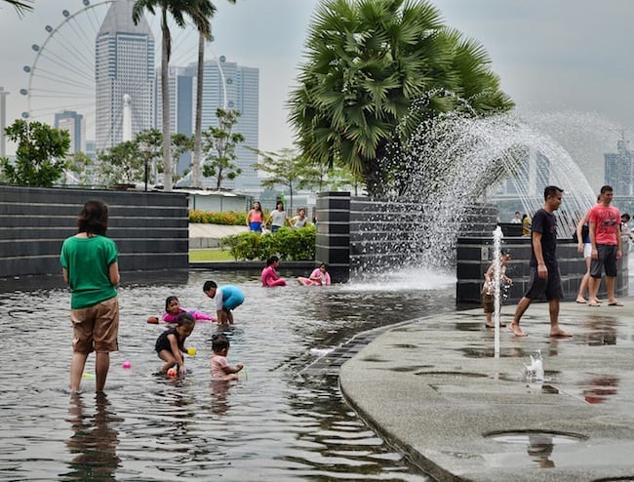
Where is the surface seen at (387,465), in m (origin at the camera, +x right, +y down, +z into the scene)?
(0.41, 1.30, 6.38)

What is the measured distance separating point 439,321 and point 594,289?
3.49 m

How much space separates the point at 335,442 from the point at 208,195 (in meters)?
53.6

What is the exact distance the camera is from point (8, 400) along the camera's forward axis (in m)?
8.55

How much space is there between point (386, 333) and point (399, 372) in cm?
324

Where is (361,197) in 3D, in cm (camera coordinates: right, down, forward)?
(104, -102, 2606)

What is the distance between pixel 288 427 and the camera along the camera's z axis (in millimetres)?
7496

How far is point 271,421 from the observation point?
7.70 metres

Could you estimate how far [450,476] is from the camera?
586 centimetres

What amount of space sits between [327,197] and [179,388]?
642 inches

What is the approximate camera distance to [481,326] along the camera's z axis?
13.9 meters

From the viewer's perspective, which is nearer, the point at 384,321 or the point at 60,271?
the point at 384,321

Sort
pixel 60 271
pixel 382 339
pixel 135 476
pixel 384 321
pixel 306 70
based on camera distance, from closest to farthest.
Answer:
pixel 135 476 → pixel 382 339 → pixel 384 321 → pixel 60 271 → pixel 306 70

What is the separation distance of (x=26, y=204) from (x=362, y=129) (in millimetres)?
10535

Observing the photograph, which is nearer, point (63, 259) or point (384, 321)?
point (63, 259)

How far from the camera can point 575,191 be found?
25.7m

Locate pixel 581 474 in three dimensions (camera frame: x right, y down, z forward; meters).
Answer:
(1.39, 1.23, 5.82)

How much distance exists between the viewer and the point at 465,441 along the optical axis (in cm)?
666

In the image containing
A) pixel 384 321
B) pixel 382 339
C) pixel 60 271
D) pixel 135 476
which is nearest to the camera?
pixel 135 476

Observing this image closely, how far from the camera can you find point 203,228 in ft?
164

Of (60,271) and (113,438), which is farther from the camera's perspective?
(60,271)

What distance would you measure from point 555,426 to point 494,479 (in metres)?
1.55

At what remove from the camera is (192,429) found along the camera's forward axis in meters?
7.38
